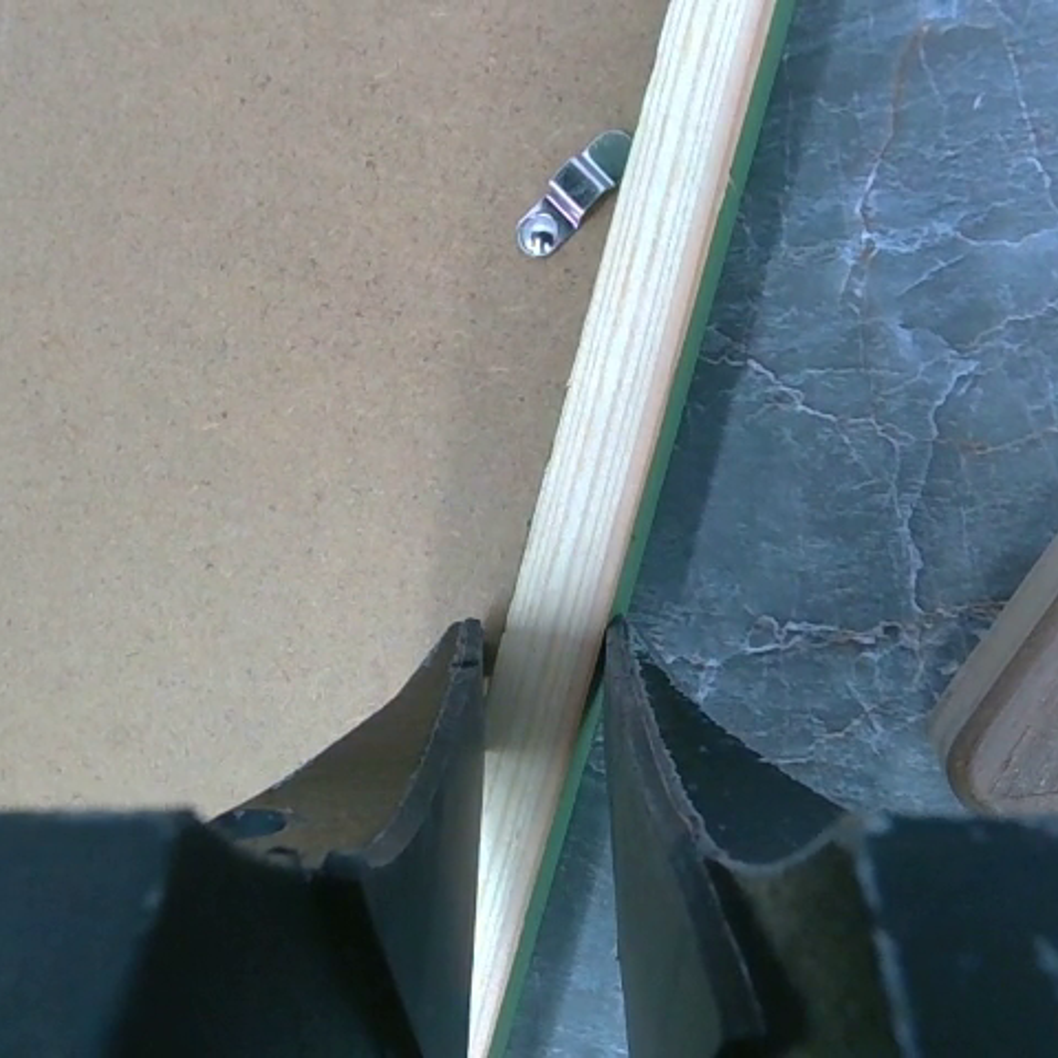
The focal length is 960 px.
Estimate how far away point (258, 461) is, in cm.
16.3
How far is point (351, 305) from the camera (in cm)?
15.7
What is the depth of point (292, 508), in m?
0.161
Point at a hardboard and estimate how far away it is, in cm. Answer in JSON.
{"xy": [102, 336], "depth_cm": 17.0}
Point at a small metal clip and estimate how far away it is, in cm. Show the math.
Position in the image: (589, 177)
Edges: (521, 250), (627, 135)
Apparent span = √((627 − 521)² + (250 − 135)²) = 156 px
Actual span ≈ 2.4 cm
Depth = focal length × actual span ÷ apparent span = 960 × 2.4 ÷ 156 = 14.8 cm
